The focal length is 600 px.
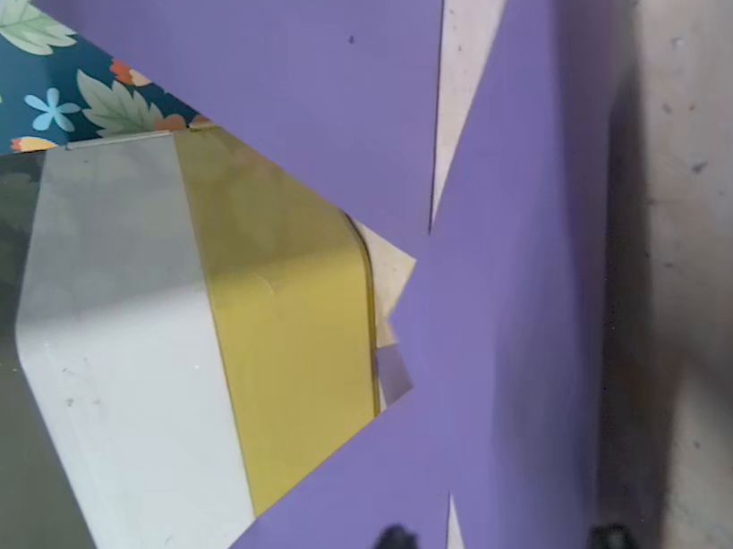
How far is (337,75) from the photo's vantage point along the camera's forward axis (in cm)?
17.4

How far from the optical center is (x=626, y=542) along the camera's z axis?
0.08m

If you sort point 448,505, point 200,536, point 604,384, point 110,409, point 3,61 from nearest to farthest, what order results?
point 604,384, point 448,505, point 110,409, point 200,536, point 3,61

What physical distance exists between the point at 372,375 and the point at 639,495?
0.23m

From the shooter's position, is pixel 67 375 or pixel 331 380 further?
pixel 331 380

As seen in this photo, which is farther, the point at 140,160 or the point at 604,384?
the point at 140,160

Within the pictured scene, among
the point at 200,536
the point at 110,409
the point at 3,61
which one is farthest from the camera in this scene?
the point at 3,61

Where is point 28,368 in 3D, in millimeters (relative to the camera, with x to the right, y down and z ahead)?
(-133, 34, 282)

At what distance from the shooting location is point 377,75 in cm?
17.7

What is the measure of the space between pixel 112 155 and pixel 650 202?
1.196 ft

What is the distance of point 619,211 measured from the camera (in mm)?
115

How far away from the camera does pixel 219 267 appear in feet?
0.99

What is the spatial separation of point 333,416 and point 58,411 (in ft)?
0.44

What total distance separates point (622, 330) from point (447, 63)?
9.5cm

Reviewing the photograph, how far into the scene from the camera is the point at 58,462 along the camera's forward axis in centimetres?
31.6

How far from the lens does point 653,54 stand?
9.7 centimetres

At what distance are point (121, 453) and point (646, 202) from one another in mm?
290

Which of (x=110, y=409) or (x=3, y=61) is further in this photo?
(x=3, y=61)

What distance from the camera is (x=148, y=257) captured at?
0.31 metres

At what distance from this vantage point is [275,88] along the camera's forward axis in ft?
0.56

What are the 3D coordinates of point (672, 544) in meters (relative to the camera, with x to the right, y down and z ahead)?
(0.066, 0.054, 0.123)

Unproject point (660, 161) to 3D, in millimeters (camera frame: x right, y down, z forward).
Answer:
(54, -19, 101)

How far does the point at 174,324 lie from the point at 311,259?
0.07 m
